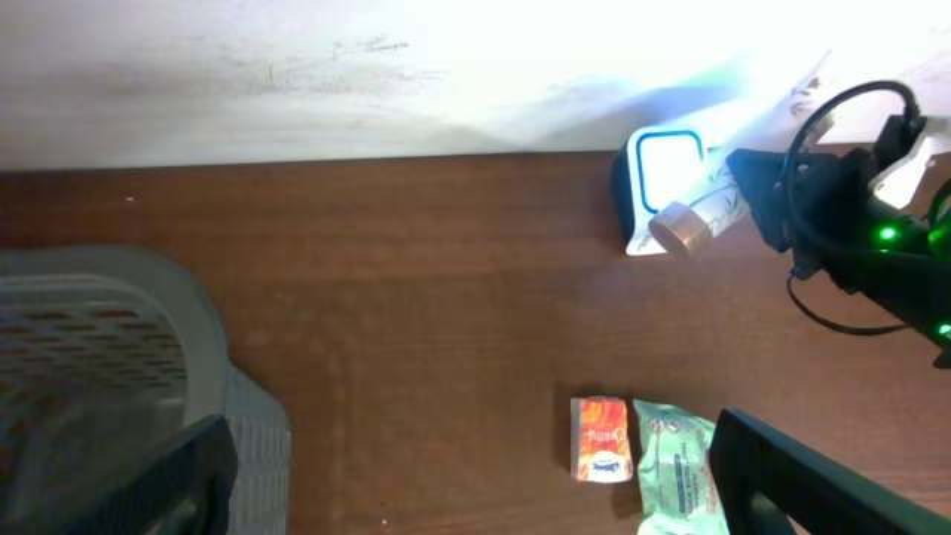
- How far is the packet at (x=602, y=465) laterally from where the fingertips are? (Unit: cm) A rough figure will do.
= 12 to the right
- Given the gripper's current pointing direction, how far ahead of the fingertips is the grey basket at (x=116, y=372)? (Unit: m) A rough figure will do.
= 0.25
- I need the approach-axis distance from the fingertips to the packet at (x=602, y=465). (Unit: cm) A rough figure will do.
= 26
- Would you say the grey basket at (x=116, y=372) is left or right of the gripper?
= left
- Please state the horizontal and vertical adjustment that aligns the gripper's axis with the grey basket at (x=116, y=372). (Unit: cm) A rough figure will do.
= 30 to the left / 18 down
